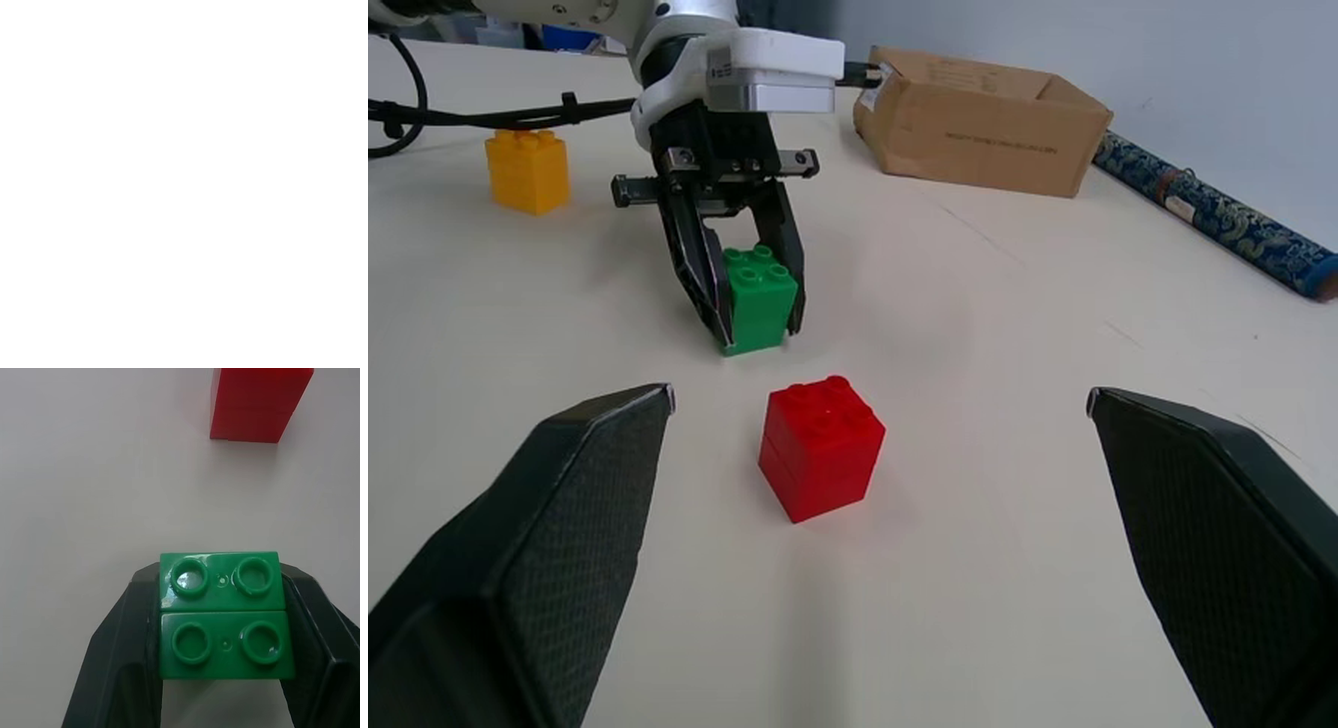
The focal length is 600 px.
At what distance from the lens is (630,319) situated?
0.284 m

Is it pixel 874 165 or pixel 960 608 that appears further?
pixel 874 165

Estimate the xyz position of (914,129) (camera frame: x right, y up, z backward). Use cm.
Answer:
(5.9, 19.8, -50.9)

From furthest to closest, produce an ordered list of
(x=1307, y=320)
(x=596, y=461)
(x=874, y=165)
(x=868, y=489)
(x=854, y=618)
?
(x=874, y=165) → (x=1307, y=320) → (x=868, y=489) → (x=854, y=618) → (x=596, y=461)

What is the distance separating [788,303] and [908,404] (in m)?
0.071

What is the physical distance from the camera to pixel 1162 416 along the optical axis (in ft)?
0.263

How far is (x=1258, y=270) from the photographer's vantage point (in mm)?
524

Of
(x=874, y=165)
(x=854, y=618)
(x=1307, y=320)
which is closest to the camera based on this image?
(x=854, y=618)

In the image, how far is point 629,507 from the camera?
0.271 ft

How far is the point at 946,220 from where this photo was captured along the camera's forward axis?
0.471m

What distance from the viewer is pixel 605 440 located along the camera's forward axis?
7.4cm

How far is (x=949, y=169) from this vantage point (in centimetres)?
53.7

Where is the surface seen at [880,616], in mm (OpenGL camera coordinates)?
(11, -78, -184)

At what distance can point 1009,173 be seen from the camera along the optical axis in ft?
1.820

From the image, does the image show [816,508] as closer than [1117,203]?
Yes

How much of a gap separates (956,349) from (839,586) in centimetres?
16.1

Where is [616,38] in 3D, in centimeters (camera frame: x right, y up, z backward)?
(-11.9, 16.7, -30.7)

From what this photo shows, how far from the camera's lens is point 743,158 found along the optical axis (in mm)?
272

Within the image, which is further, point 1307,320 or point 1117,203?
point 1117,203

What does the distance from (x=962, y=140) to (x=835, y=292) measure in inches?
10.44

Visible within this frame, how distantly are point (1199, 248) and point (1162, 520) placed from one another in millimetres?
556
